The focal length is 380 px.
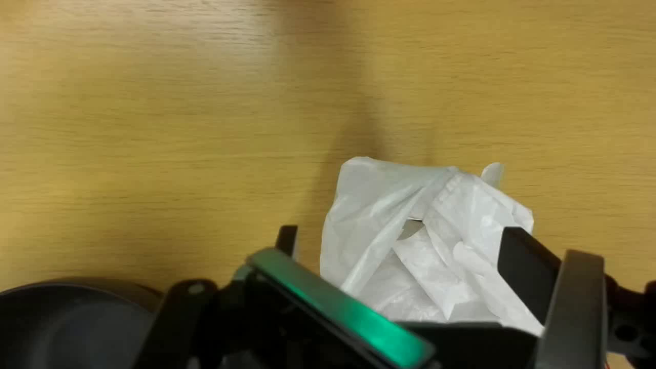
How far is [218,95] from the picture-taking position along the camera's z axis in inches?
11.51

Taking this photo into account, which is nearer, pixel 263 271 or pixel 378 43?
pixel 263 271

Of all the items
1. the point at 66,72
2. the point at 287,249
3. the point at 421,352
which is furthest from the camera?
the point at 66,72

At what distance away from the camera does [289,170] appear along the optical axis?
0.305 metres

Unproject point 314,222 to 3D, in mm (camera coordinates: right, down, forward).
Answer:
(-13, 30, 314)

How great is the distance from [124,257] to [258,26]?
211 millimetres

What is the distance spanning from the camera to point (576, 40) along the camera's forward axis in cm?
31.4

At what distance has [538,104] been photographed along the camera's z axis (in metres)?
0.317

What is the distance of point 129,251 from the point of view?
0.989 feet

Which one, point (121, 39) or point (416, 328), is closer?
point (416, 328)

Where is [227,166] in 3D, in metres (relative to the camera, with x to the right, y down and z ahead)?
(-0.082, -0.015, 0.300)

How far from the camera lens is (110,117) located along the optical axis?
0.287 meters

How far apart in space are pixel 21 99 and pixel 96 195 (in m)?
0.087

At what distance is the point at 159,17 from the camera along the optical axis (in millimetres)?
282

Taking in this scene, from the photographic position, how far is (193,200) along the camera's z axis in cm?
30.1

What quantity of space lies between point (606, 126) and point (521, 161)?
0.266ft

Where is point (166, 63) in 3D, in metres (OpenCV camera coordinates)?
(-0.124, -0.093, 0.286)

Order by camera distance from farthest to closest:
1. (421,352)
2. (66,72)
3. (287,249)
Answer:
(66,72) > (287,249) > (421,352)

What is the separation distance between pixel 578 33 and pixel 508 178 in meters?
0.133

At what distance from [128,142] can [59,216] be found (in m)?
0.079

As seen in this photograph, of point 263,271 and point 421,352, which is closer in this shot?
point 421,352

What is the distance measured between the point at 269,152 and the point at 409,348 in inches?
9.62

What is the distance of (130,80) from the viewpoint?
285mm
